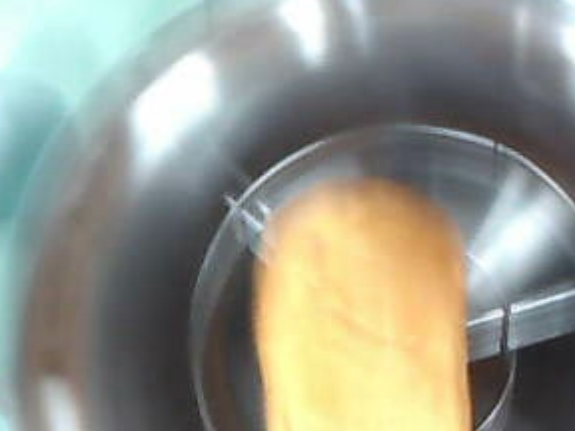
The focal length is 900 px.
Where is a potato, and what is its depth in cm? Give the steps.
Location: (360, 274)
Edge pixels: (266, 412), (467, 404)
Span in the image = √((467 - 266)² + (412 - 404)²) = 201 px
True span ≈ 4.1 cm
Distance from the camera = focal length × true span / span in the image = 900 × 4.1 / 201 = 18.4 cm
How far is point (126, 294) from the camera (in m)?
0.19
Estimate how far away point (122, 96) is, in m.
0.19
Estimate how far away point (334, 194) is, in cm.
18.9
